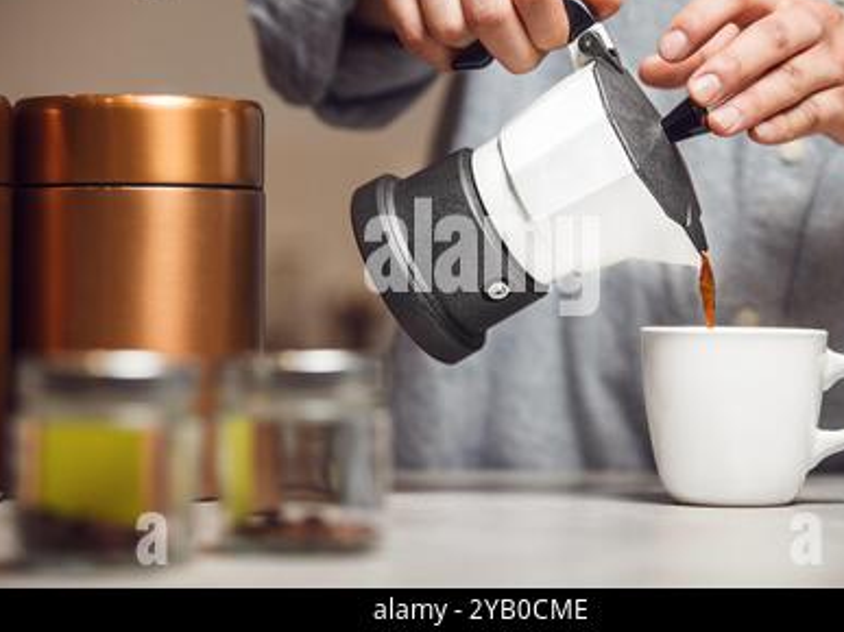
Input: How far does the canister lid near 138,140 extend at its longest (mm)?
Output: 109
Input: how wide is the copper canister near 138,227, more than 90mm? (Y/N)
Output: Y
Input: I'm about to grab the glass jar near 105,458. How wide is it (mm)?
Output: 64
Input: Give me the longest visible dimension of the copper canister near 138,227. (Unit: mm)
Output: 179
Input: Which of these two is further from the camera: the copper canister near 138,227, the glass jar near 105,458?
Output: copper canister
